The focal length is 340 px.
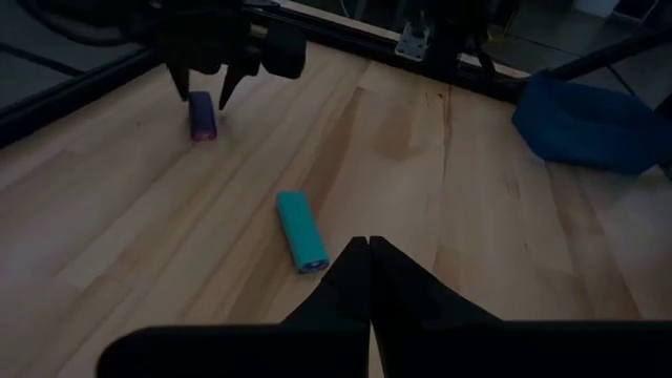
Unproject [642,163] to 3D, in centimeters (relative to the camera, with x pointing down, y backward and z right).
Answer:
(-3.8, -44.3, 40.0)

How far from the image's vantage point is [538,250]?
0.331 meters

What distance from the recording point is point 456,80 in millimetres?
579

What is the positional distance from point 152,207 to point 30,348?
0.118 m

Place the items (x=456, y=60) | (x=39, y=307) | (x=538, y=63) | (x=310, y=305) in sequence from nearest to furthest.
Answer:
(x=310, y=305) → (x=39, y=307) → (x=456, y=60) → (x=538, y=63)

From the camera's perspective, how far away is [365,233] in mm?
305

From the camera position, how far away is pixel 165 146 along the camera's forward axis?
13.20 inches

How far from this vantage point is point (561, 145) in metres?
0.424

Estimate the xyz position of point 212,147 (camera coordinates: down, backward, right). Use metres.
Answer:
(-0.046, -0.347, -0.129)

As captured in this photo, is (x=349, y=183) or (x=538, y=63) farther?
(x=538, y=63)

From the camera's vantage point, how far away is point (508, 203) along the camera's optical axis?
0.377m

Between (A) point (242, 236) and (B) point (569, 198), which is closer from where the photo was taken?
(A) point (242, 236)

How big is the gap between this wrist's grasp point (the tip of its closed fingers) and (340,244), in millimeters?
183

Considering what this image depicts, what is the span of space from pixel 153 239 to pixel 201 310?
72 millimetres

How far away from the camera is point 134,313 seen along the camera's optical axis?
0.217m

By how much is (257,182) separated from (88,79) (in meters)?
0.229

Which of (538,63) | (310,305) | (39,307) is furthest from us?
(538,63)

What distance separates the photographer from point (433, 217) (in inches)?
13.25

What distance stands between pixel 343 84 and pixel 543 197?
30.6 centimetres

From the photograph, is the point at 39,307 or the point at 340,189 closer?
the point at 39,307

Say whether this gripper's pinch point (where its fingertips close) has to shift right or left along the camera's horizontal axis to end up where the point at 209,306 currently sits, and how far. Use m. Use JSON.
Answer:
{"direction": "left", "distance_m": 0.098}

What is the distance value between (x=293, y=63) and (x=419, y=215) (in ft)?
0.625

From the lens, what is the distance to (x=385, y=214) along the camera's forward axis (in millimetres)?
326

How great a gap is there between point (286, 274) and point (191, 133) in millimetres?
191

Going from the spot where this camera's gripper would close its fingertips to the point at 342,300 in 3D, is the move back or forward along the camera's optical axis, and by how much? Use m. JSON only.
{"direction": "back", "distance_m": 0.045}

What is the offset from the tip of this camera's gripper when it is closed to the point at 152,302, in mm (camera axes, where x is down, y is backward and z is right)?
(55, -115, -134)

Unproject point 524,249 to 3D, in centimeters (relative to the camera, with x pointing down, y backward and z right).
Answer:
(5.6, -32.8, 18.1)
